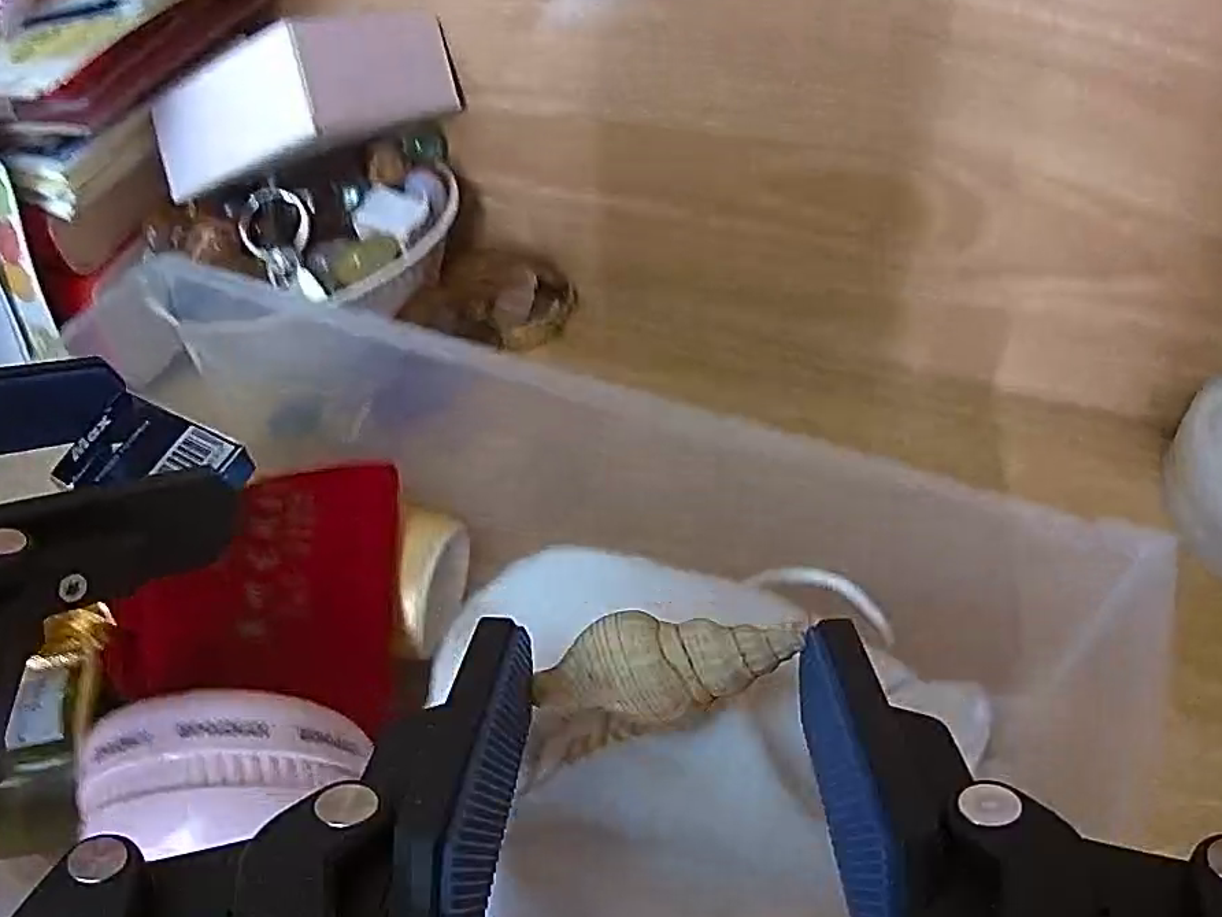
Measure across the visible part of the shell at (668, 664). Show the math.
Real size ≈ 1.5 cm
Endpoints: (665, 721), (671, 623)
Apparent size = √((671 − 665)² + (721 − 623)²) = 98 px
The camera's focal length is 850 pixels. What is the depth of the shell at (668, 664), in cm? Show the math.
Distance from the camera = focal length × real size / apparent size = 850 × 1.5 / 98 = 13.0 cm
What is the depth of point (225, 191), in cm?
23.7
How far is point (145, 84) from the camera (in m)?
0.212
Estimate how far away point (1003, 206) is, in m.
0.234
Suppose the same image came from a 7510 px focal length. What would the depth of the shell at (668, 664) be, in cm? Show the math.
Distance from the camera = focal length × real size / apparent size = 7510 × 1.5 / 98 = 114.9 cm
